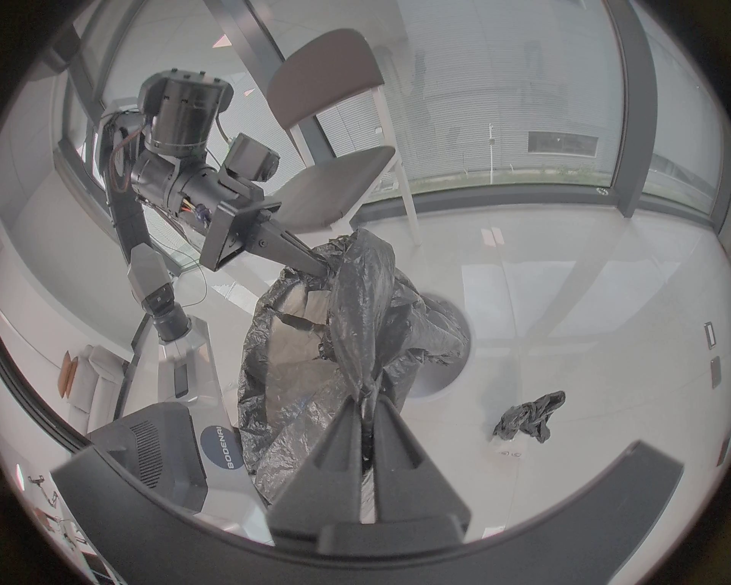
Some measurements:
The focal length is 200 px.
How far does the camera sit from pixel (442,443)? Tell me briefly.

From the lens, pixel (442,443) is about 40.7 centimeters away.

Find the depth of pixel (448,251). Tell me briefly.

The depth of pixel (448,251) is 73.3 centimeters.

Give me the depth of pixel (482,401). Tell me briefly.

Pixel (482,401) appears at a camera distance of 42.9 centimeters.

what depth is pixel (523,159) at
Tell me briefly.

The distance between the lens and pixel (523,159) is 58.8 centimeters.

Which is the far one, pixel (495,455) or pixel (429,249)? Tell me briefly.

Depth comparison of pixel (495,455) and pixel (429,249): the farther is pixel (429,249).

